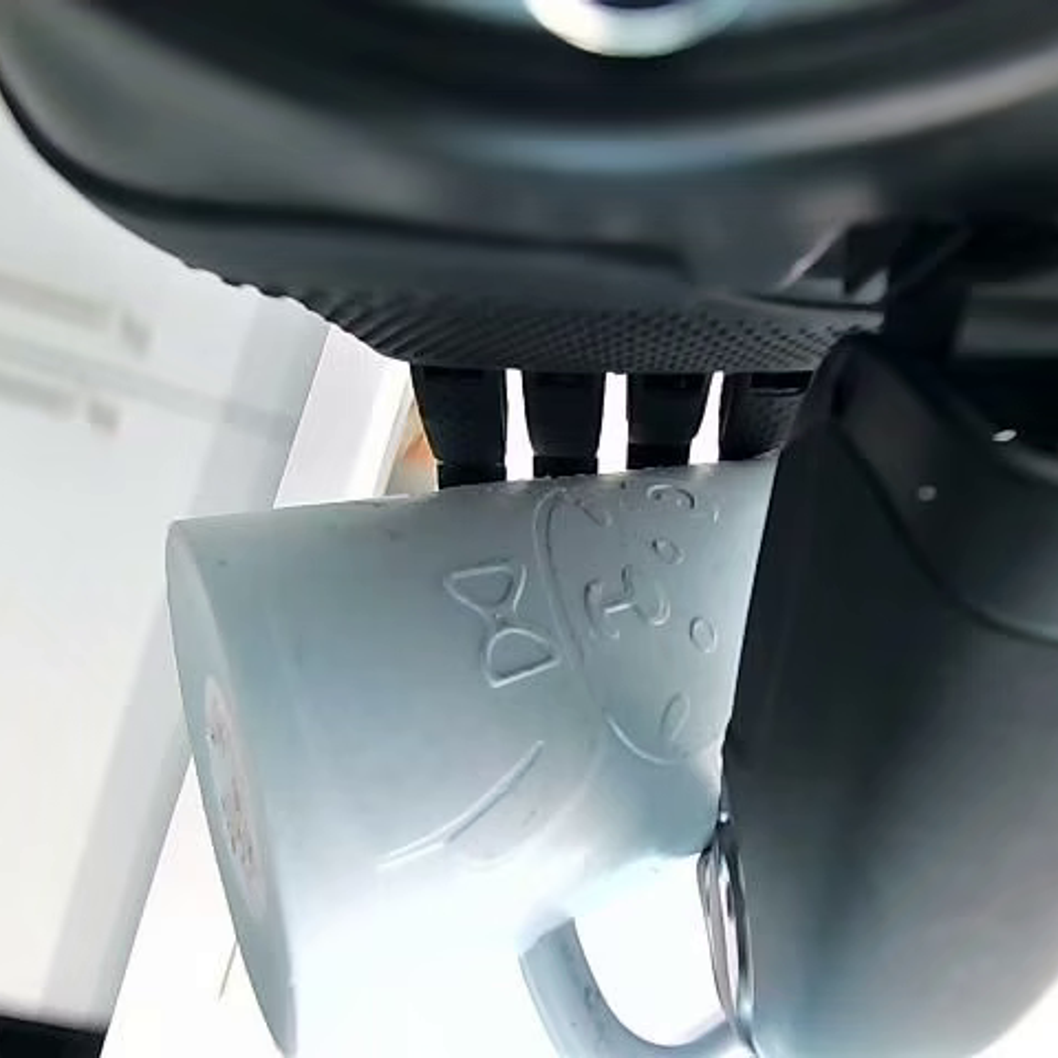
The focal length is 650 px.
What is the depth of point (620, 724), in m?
0.087
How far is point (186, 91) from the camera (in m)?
0.044
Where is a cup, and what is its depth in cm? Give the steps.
Pixel: (459, 695)
Edges: (466, 490), (519, 948)
Span in pixels = sqrt((519 - 466)^2 + (948 - 490)^2) = 461 px
Actual span ≈ 6.2 cm
Depth = focal length * actual span / span in pixels = 650 * 6.2 / 461 = 8.7 cm
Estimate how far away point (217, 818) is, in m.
0.094
